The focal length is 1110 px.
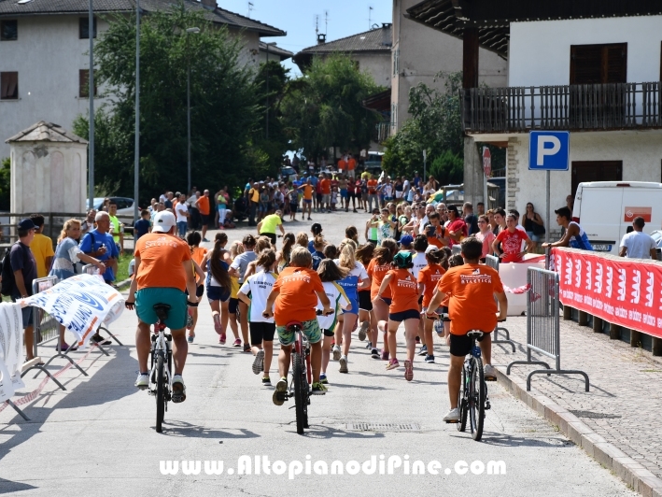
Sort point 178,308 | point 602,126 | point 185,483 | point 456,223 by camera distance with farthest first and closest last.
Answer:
point 602,126, point 456,223, point 178,308, point 185,483

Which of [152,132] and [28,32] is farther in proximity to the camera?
[28,32]

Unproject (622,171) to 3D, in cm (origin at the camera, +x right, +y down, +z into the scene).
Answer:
(857, -227, 3274)

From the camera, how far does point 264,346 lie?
12548 millimetres

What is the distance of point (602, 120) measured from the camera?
3166 centimetres

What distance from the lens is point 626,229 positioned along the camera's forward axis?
23.3m

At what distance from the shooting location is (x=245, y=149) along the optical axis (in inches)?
2209

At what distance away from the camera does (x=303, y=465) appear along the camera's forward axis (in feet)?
27.7

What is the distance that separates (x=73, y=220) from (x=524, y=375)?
7.10 metres

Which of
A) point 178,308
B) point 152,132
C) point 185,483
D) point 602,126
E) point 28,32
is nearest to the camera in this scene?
point 185,483

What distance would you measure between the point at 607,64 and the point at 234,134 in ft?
84.4

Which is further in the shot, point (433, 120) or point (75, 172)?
point (433, 120)

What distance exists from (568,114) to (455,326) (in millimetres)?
23265

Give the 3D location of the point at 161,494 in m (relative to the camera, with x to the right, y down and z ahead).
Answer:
(-1.13, 1.64, 7.42)

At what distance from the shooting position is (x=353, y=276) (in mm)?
14836

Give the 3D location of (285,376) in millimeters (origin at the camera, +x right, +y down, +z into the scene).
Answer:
(-446, 1250, 10844)

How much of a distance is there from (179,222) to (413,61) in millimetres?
32262

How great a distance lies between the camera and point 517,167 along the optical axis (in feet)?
111

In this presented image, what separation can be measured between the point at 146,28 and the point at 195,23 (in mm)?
2832

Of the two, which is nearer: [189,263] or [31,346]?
[189,263]

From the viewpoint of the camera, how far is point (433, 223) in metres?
22.6

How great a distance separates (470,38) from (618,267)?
773 inches

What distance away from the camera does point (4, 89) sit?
68.8 meters
